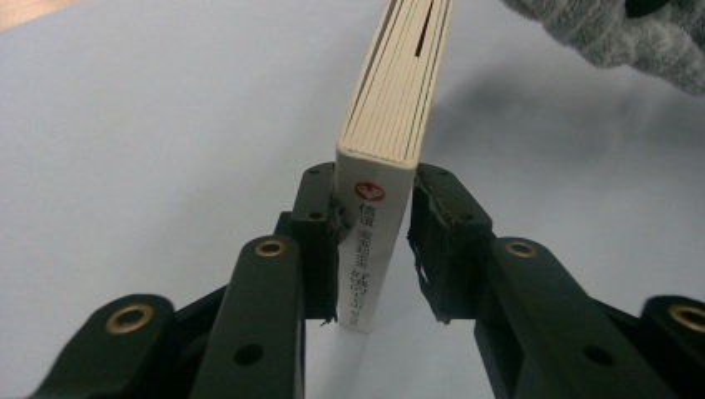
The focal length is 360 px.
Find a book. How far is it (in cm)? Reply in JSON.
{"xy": [391, 158], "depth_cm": 7.7}
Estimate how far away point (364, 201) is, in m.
0.087
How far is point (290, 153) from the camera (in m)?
0.231
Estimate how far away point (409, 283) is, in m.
0.190
